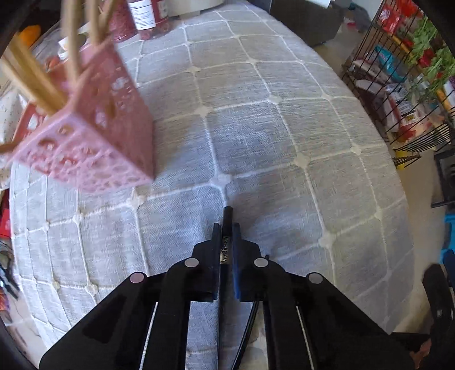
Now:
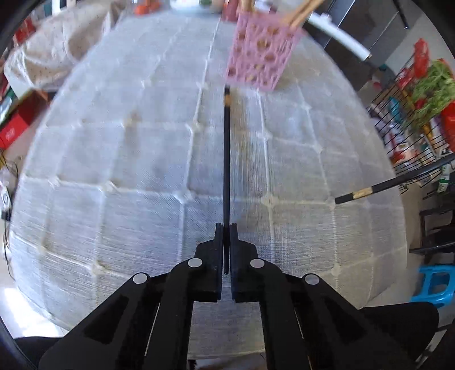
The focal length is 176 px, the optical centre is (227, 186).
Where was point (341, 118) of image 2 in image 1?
[302, 154]
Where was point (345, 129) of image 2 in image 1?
[311, 178]
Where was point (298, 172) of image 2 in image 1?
[206, 323]
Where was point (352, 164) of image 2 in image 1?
[319, 258]
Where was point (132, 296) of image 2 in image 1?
on the gripper
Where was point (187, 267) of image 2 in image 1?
on the gripper
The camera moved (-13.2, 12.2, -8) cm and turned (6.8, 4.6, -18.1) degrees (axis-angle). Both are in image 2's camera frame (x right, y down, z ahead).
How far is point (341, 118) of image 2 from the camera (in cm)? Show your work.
Same point in image 1: (302, 154)
Lens distortion: too large to triangulate
Estimated depth ≈ 23.1 cm
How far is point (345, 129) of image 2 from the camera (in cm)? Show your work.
Same point in image 1: (311, 178)
Lens distortion: too large to triangulate
Estimated depth ≈ 22.3 cm
